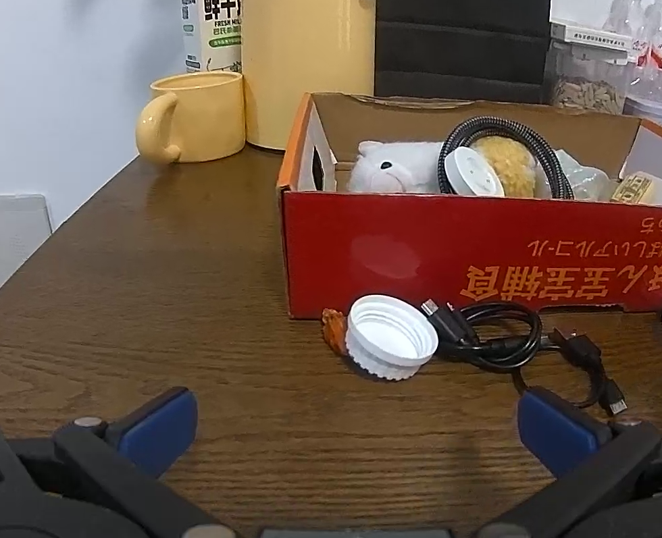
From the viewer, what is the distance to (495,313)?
0.244 m

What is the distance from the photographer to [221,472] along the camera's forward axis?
177 millimetres

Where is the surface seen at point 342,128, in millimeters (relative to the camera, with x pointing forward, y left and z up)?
(425, -9, 121)

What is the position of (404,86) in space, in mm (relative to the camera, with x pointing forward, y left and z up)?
(590, -89, 226)

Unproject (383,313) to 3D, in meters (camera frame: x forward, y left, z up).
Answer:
(0.222, -0.023, -0.020)

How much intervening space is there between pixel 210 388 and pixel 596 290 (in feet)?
0.663

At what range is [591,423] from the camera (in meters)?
0.100

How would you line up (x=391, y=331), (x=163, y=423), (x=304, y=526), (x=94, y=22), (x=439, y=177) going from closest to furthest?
(x=163, y=423), (x=304, y=526), (x=391, y=331), (x=439, y=177), (x=94, y=22)

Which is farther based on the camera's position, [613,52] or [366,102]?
[613,52]

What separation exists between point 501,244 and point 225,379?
143mm

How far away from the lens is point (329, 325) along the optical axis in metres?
0.239

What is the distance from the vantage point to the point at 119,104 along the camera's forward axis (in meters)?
0.738

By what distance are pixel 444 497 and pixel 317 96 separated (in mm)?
339

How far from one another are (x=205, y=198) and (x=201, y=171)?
0.065 metres

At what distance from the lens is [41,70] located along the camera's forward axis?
2.328ft

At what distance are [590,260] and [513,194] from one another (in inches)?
2.84

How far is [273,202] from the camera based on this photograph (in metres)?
0.389

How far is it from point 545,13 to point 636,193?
366 millimetres

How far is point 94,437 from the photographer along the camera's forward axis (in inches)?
3.43

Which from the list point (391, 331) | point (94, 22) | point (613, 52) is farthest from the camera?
point (94, 22)

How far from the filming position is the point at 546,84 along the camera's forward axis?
22.99 inches

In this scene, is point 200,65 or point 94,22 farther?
point 94,22

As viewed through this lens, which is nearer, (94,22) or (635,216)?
(635,216)
